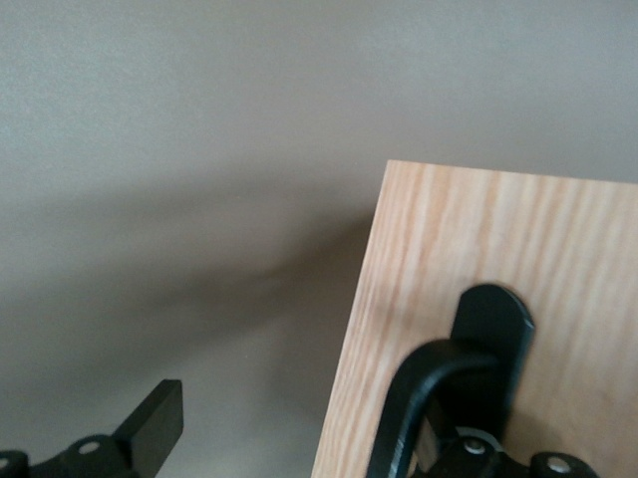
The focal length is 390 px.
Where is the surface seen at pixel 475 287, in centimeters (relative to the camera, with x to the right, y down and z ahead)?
(5.8, 1.6, 14.7)

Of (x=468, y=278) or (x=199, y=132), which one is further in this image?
(x=199, y=132)

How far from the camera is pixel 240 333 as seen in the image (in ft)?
1.199

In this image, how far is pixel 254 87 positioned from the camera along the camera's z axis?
31.1cm

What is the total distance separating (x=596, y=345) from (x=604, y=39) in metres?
0.537

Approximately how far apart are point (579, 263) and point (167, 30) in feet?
0.957

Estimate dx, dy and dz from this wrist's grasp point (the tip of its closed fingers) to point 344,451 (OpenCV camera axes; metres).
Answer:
(0.023, 0.051, 0.029)

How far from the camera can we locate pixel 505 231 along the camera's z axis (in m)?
0.142

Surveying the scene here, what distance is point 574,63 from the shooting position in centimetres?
47.0

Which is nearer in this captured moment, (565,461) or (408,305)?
(565,461)

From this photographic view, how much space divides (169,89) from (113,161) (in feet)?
0.222

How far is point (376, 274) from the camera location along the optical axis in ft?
0.629

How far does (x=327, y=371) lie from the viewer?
427 mm

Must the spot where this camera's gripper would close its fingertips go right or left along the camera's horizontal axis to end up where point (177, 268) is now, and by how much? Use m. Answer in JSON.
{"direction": "left", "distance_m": 0.108}

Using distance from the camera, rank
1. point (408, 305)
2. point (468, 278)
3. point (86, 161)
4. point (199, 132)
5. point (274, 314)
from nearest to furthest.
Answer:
1. point (468, 278)
2. point (408, 305)
3. point (86, 161)
4. point (199, 132)
5. point (274, 314)

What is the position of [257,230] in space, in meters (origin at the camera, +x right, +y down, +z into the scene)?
(-0.057, -0.012, 0.345)

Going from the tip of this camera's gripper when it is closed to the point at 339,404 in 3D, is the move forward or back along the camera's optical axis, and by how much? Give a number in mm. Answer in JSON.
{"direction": "forward", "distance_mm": 37}

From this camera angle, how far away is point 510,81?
0.431 m

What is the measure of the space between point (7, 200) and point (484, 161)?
0.448m

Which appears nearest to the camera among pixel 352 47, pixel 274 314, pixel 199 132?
pixel 199 132

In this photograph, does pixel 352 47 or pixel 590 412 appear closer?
pixel 590 412

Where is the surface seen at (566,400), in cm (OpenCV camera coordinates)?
(7.7, 4.9, 12.0)

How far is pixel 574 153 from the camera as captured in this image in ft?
1.698

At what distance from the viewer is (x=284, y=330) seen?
0.387 meters

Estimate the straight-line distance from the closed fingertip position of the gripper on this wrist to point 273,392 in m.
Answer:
0.263

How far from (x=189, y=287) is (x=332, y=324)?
15.6 centimetres

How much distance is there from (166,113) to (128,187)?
6.3cm
